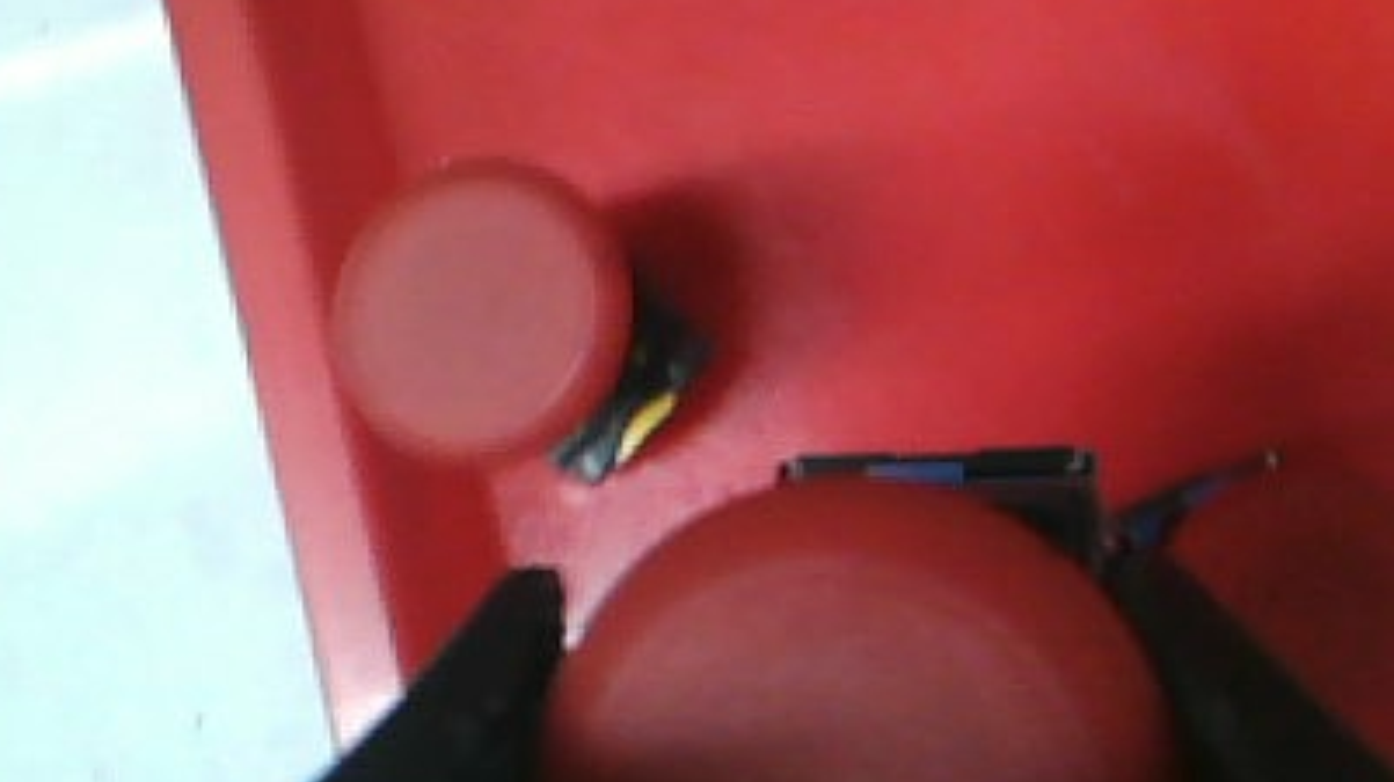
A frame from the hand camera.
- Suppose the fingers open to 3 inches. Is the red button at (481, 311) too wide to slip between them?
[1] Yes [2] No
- [2]
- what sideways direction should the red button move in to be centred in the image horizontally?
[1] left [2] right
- [2]
